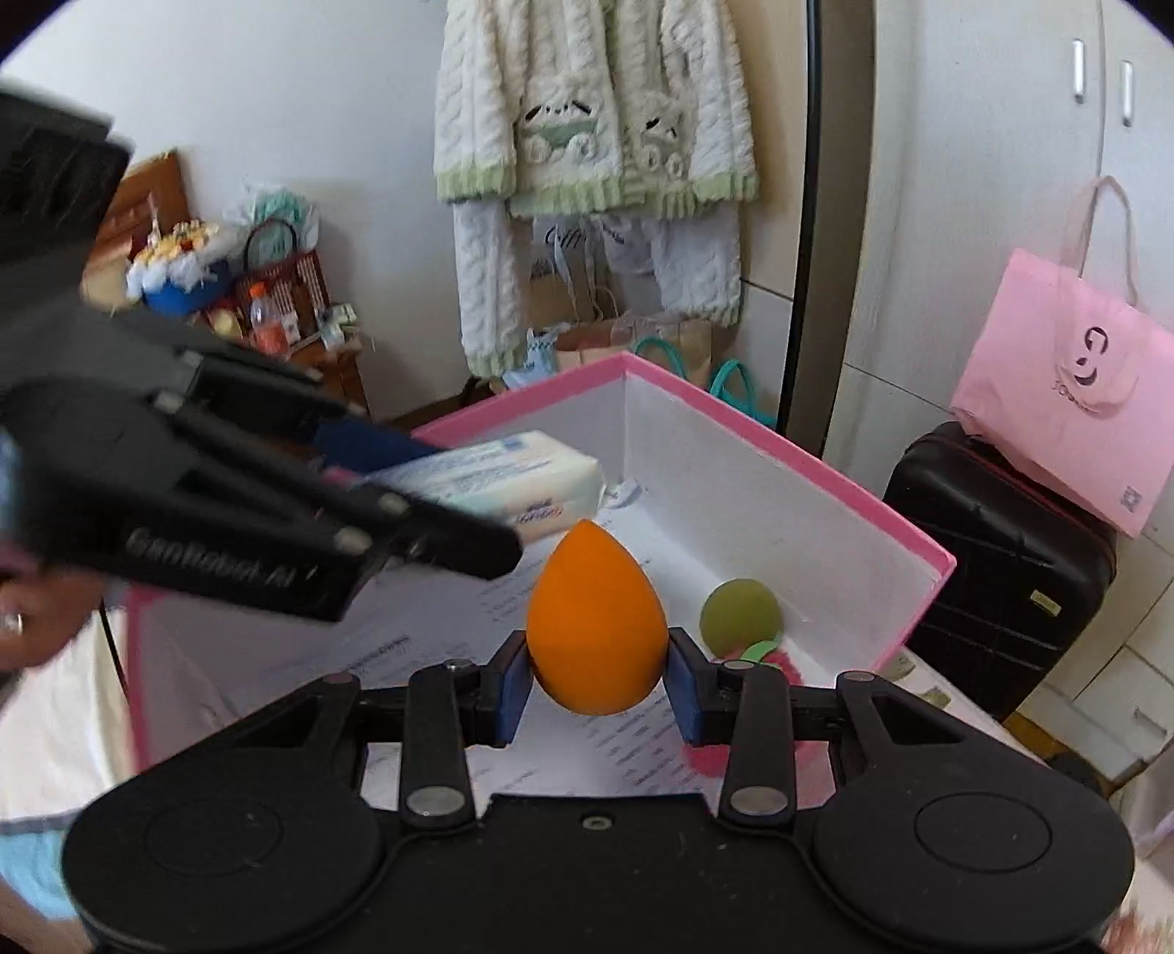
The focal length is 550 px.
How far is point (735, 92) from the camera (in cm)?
70.2
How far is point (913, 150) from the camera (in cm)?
55.5
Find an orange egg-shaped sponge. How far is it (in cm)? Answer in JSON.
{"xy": [596, 627], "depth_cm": 12.4}
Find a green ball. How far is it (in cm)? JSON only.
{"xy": [739, 614], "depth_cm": 25.1}
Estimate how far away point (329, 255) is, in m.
1.143
